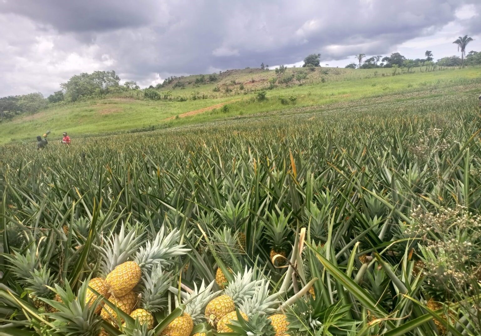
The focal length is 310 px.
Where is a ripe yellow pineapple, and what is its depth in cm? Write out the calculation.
Position in the image: (231, 296)
Edge pixels: (207, 319), (252, 276)
Apparent size = sqrt((252 - 207)**2 + (319 - 276)**2) = 62 px
Real size ~ 24.2 cm
Distance from the camera = focal length * real size / apparent size = 310 * 24.2 / 62 = 121.0 cm
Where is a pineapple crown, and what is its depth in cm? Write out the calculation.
Position in the image: (75, 311)
Edge pixels: (55, 284), (93, 334)
Apparent size = sqrt((93 - 55)**2 + (334 - 284)**2) = 63 px
Real size ~ 21.7 cm
Distance from the camera = focal length * real size / apparent size = 310 * 21.7 / 63 = 106.8 cm
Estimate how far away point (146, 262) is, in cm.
122.1
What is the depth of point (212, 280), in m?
1.412
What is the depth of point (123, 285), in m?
1.147
